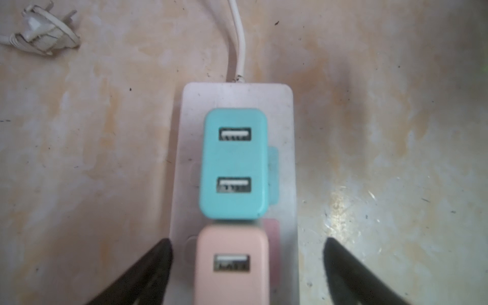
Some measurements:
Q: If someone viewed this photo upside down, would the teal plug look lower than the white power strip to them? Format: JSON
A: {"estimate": "no"}
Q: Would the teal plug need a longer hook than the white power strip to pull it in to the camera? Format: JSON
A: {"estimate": "no"}
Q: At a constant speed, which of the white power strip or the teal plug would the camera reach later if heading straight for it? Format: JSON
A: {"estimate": "the white power strip"}
